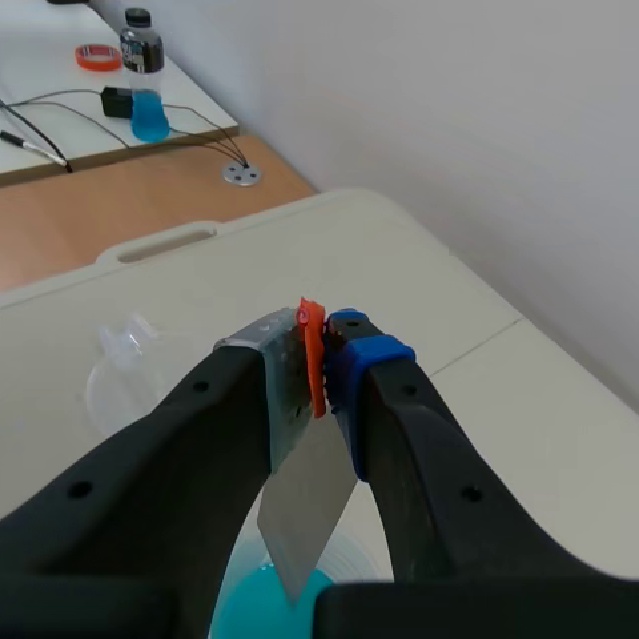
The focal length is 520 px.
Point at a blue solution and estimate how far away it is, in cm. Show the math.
Position in the image: (148, 120)
Endpoints: (149, 91), (149, 141)
Span in the image = 141 - 91 = 50 px
Physical span ≈ 9.1 cm
Depth = focal length × physical span / span in the image = 520 × 9.1 / 50 = 94.6 cm
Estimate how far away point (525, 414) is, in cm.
48.0
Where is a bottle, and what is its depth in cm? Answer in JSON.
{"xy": [143, 53], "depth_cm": 87.3}
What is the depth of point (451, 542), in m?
0.06
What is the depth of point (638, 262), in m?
0.59
